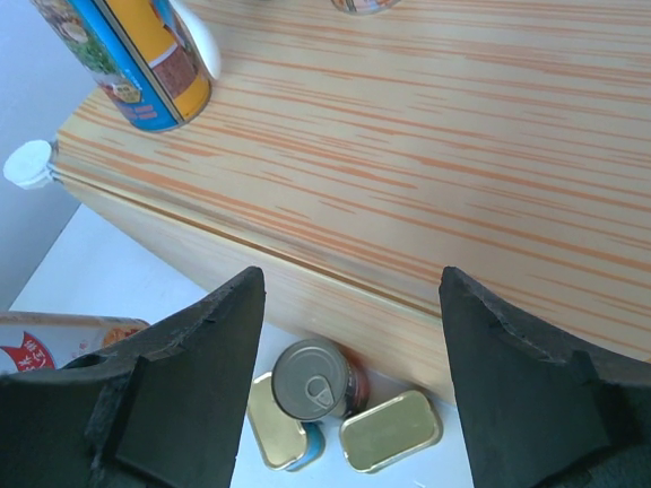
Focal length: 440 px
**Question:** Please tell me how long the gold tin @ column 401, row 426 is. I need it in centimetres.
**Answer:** 9.8 cm.

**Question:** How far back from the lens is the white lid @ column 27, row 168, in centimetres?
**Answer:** 30.2 cm.

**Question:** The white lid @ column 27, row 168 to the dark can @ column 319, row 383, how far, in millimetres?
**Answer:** 288 mm.

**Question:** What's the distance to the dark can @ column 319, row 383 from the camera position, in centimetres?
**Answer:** 40.9 cm.

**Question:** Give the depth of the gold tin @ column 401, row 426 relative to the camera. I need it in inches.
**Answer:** 16.8 in.

